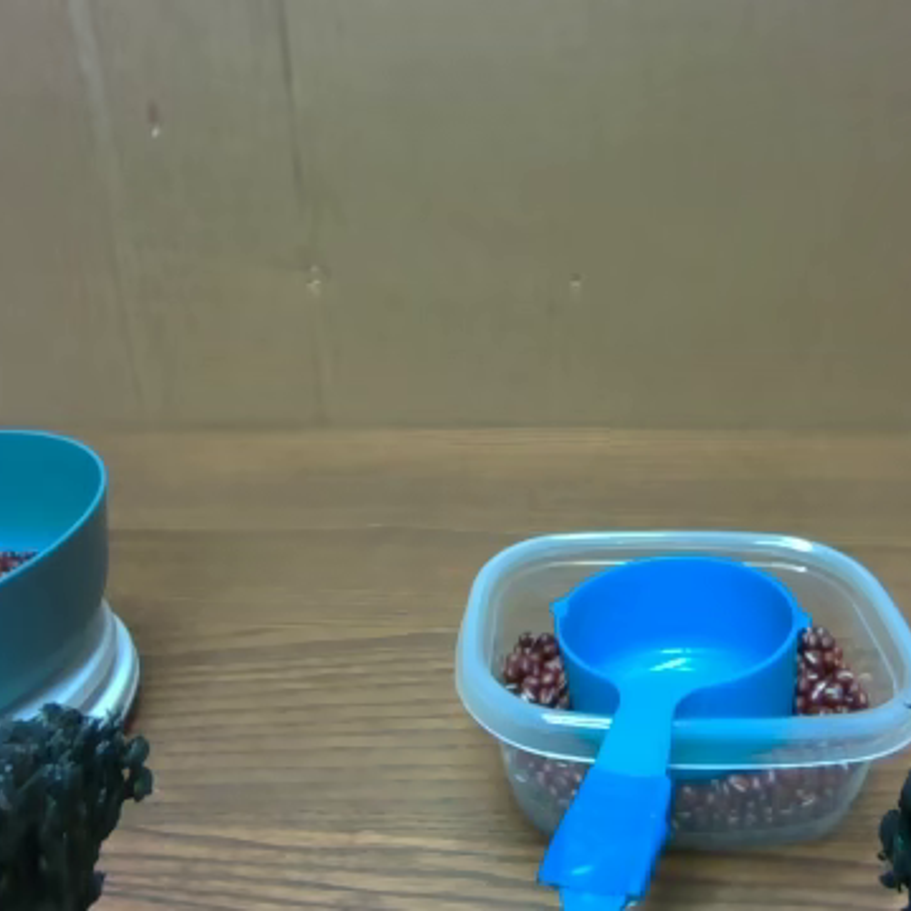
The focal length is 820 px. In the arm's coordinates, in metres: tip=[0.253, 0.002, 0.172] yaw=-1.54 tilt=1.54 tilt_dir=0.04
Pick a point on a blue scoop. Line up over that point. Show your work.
Blue scoop: pixel (676, 623)
Spot straight below the gripper: below the picture
Offset right in the picture ~ 0.059 m
Offset up in the picture ~ 0.200 m
Picture right, in the arm's axes = (cos(yaw), sin(yaw)) = (cos(-1.54), sin(-1.54)) = (0.031, -1.000)
Picture up, in the arm's axes = (-sin(yaw), cos(yaw)) = (1.000, 0.031)
Move = offset right * picture right + offset up * picture up = 0.059 * (0.031, -1.000) + 0.200 * (1.000, 0.031) = (0.202, -0.053) m
New position = tip + move = (0.253, 0.002) + (0.202, -0.053) = (0.455, -0.051) m
Distance to move = sqrt(0.202**2 + (-0.053)**2) = 0.209 m
Already lined up (within 0.02 m)? 0.209 >= 0.02, so no
